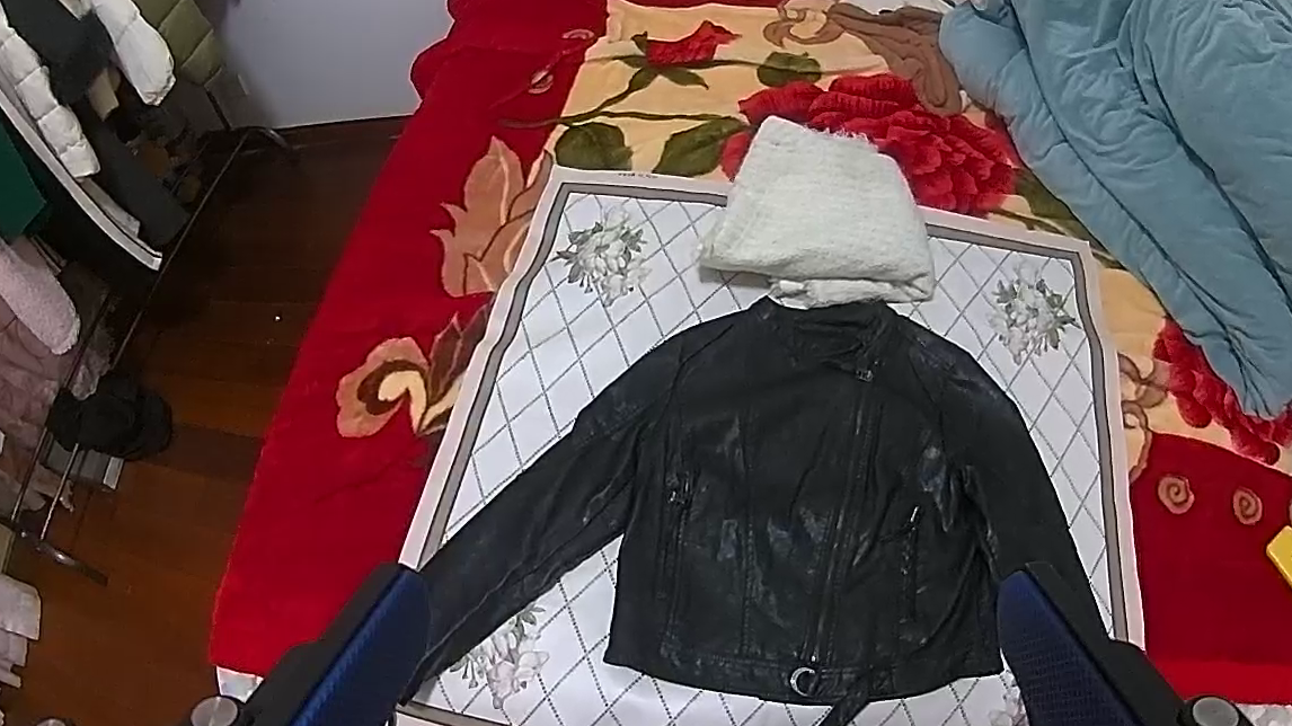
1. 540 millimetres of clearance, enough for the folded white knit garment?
yes
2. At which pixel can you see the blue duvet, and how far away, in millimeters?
(1177, 141), 866 millimetres
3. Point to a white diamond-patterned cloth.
(591, 321)
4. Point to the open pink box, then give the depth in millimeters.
open pink box not visible
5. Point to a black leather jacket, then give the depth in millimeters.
(796, 489), 784 millimetres
